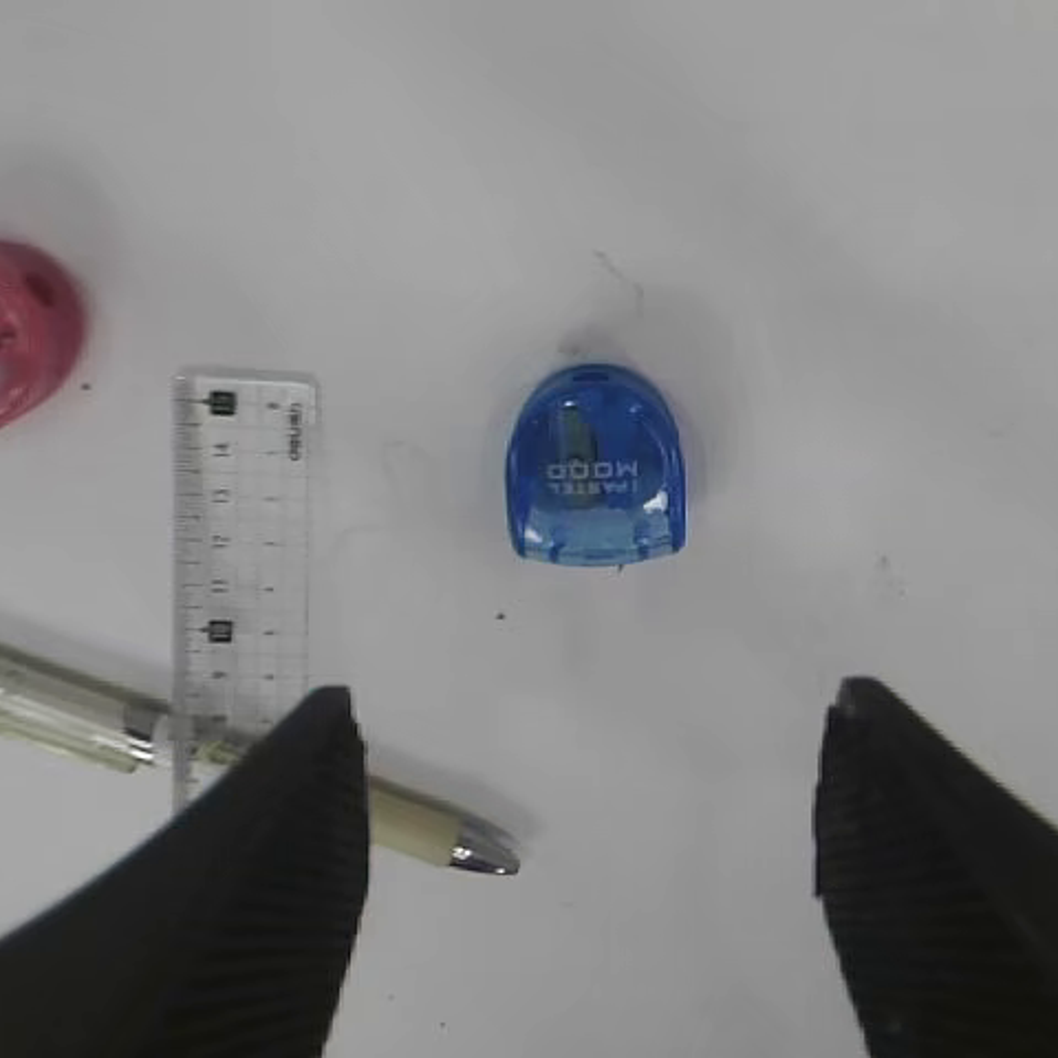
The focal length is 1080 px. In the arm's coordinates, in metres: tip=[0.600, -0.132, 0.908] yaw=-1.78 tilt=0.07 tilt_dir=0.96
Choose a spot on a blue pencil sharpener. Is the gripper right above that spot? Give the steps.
Blue pencil sharpener: at (594, 450)
Going straight down, the gripper lands at: (609, 425)
Error right in the picture ~ -0.003 m
Error up in the picture ~ -0.005 m
Picture right, in the arm's axes = (cos(yaw), sin(yaw)) = (cos(-1.78), sin(-1.78)) = (-0.208, -0.978)
Picture up, in the arm's axes = (-sin(yaw), cos(yaw)) = (0.978, -0.208)
Move = error right * picture right + error up * picture up = -0.003 * (-0.208, -0.978) + (-0.005) * (0.978, -0.208) = (-0.004, 0.004) m
Goal = tip + move = (0.600, -0.132) + (-0.004, 0.004) = (0.596, -0.128) m
Length of the move = sqrt((-0.004)**2 + 0.004**2) = 0.006 m
Lined up (within 0.02 m)? 0.006 < 0.02, so yes
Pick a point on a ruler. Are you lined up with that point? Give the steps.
Ruler: at (245, 424)
Going straight down, the gripper lands at: (609, 425)
Error right in the picture ~ -0.078 m
Error up in the picture ~ -0.006 m
Picture right, in the arm's axes = (cos(yaw), sin(yaw)) = (cos(-1.78), sin(-1.78)) = (-0.208, -0.978)
Picture up, in the arm's axes = (-sin(yaw), cos(yaw)) = (0.978, -0.208)
Move = error right * picture right + error up * picture up = -0.078 * (-0.208, -0.978) + (-0.006) * (0.978, -0.208) = (0.010, 0.078) m
Goal = tip + move = (0.600, -0.132) + (0.010, 0.078) = (0.610, -0.054) m
Length of the move = sqrt(0.010**2 + 0.078**2) = 0.079 m
Lined up (within 0.02 m)? 0.079 >= 0.02, so no
